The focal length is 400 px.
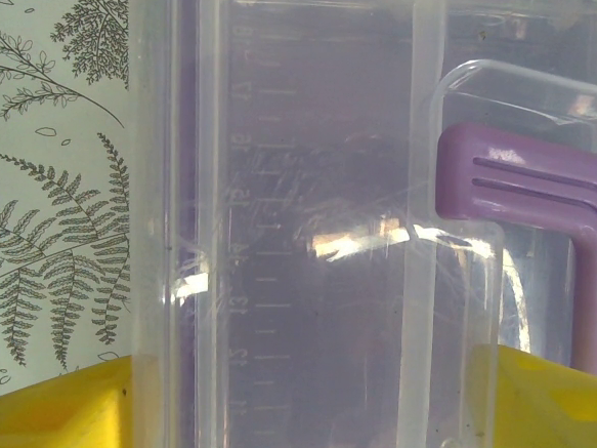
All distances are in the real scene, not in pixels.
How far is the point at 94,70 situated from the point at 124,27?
25mm

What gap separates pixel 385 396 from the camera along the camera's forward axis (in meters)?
0.186

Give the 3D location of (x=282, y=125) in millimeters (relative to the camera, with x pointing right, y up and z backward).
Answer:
(-8, 46, -186)

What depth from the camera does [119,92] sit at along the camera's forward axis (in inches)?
7.40

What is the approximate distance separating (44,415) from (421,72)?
197mm

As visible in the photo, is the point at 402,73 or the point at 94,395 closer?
the point at 94,395

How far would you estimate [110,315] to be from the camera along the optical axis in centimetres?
19.3

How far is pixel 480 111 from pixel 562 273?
94 millimetres

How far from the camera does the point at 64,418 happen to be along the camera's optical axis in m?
0.067

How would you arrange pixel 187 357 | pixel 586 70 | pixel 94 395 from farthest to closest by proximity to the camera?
pixel 586 70, pixel 187 357, pixel 94 395

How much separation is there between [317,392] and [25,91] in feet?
0.628

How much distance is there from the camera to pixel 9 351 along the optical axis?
18.7cm

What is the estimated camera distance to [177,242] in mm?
183

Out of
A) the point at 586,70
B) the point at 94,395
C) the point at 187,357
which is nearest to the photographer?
the point at 94,395

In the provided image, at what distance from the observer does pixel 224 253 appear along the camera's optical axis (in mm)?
182

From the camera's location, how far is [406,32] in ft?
0.643

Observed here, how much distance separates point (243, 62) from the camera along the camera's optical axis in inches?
7.34

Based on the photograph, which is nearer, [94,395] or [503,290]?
[94,395]

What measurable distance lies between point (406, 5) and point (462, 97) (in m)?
0.054

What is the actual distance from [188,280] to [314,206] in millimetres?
67

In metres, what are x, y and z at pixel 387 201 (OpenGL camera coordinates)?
(0.042, 0.011, -0.189)

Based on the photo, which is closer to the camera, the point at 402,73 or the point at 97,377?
the point at 97,377

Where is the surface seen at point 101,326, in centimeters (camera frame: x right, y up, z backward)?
(-9.5, -4.9, -19.3)
